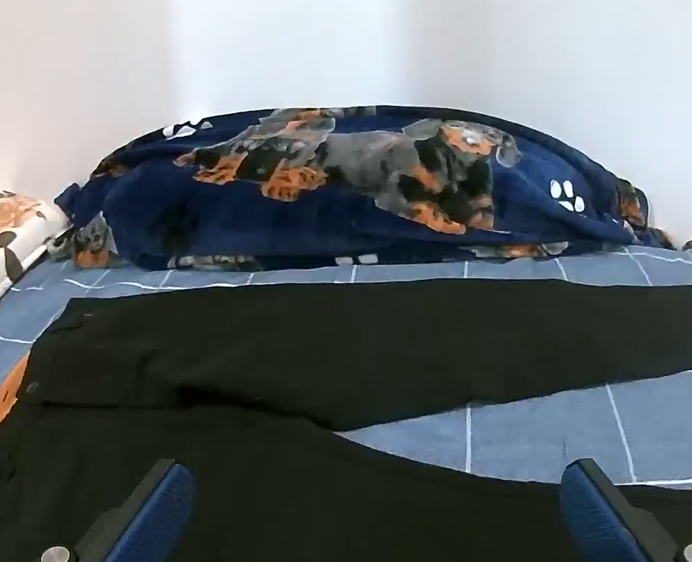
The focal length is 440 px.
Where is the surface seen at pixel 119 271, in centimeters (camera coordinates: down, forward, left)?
(-2.1, 57.3, 32.7)

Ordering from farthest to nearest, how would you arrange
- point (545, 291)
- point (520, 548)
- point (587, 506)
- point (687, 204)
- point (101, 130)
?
point (101, 130)
point (687, 204)
point (545, 291)
point (520, 548)
point (587, 506)

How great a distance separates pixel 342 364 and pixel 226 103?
1.637 feet

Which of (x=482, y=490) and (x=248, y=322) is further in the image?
(x=248, y=322)

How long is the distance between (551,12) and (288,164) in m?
0.444

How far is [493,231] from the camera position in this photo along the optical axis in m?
0.501

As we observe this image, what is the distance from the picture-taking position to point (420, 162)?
496 mm

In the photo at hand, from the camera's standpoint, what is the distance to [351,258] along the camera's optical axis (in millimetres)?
520

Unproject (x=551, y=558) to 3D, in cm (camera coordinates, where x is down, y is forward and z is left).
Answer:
(16.2, 20.0, -12.1)

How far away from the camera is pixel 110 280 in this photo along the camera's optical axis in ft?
1.814

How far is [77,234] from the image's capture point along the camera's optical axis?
60.3 centimetres

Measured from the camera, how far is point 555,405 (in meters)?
0.310

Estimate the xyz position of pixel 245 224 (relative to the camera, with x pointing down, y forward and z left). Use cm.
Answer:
(-7.0, 51.9, 12.2)

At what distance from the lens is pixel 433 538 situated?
22.5 cm

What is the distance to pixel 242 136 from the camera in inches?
23.49

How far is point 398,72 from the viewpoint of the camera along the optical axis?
0.591 meters

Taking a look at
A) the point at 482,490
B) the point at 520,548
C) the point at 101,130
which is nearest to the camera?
the point at 520,548

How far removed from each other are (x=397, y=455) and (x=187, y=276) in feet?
1.228

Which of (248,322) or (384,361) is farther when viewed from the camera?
(248,322)

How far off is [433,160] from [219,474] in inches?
15.84

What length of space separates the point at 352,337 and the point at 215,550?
0.715 ft

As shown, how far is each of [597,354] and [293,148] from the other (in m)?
0.431

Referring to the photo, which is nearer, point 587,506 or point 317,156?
point 587,506
